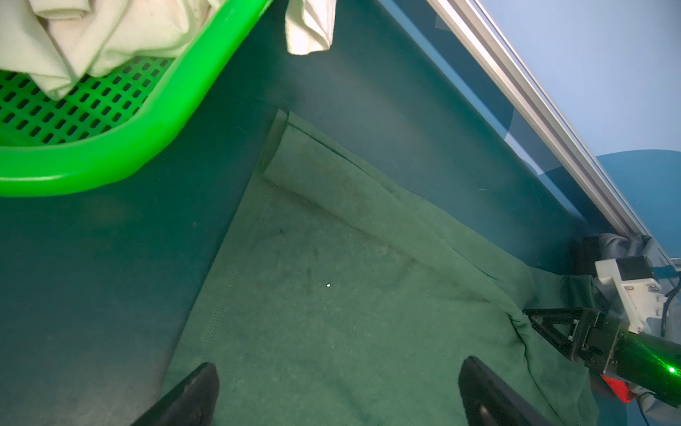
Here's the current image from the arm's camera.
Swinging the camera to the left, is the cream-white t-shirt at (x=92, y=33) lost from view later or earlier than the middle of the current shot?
later
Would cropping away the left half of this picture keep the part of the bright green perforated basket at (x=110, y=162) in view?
no
